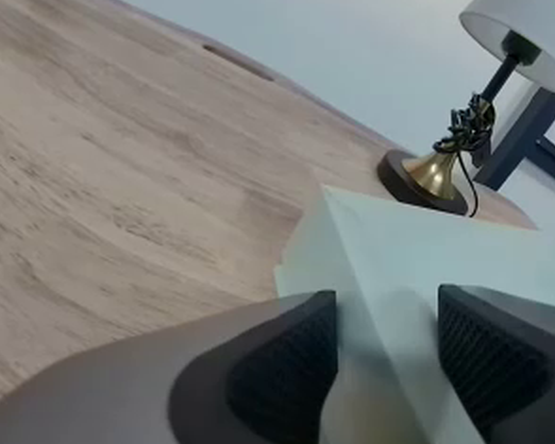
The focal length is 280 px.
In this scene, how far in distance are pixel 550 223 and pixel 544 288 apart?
4.021 ft

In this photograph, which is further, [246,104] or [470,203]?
[470,203]

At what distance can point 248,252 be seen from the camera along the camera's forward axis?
0.175m

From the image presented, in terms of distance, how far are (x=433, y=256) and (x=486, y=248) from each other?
0.057 metres

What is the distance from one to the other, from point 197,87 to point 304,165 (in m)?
0.145

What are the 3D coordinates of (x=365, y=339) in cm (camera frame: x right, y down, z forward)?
(3.3, 4.9, 11.3)

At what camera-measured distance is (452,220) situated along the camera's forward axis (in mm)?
162

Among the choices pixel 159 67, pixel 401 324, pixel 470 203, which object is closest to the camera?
pixel 401 324

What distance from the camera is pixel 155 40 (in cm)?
33.9

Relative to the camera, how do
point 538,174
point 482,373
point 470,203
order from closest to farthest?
point 482,373 → point 470,203 → point 538,174

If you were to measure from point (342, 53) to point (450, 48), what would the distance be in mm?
322

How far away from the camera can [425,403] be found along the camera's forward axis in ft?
0.293

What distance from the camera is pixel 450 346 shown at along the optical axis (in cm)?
9.7

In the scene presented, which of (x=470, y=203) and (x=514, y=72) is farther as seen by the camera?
(x=514, y=72)

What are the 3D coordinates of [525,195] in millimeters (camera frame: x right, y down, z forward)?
(925, -58, 810)

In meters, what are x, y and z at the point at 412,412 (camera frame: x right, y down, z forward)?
(0.041, 0.070, 0.088)

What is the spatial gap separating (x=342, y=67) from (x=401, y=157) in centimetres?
52.1

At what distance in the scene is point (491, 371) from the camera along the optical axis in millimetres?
69

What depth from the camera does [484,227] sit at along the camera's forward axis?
17.4 centimetres

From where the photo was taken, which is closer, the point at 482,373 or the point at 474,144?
the point at 482,373

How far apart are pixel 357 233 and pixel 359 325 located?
4.2cm

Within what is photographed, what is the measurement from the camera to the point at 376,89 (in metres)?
0.727

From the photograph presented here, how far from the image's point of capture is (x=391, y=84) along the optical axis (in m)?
0.706
